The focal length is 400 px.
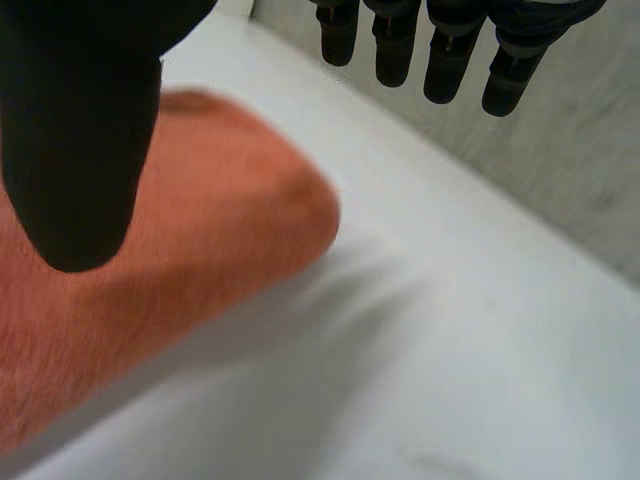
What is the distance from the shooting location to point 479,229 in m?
0.415

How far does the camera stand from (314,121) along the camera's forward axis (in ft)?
1.521

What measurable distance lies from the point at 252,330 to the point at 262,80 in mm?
398

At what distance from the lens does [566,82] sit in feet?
1.777

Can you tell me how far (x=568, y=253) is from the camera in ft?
1.579

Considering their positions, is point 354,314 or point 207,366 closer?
point 207,366

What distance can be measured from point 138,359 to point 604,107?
622mm

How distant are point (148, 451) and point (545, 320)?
0.306 m

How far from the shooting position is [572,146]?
1.811 ft

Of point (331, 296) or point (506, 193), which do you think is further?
point (506, 193)

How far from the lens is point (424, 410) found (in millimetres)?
200

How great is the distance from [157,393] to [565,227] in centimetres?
60.3

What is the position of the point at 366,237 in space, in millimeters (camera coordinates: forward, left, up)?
(306, -39, -1)

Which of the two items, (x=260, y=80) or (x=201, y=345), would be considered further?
(x=260, y=80)

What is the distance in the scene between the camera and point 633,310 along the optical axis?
16.57 inches

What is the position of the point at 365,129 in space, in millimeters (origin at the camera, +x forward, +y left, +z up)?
(521, -65, 142)

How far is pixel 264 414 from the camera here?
0.166m
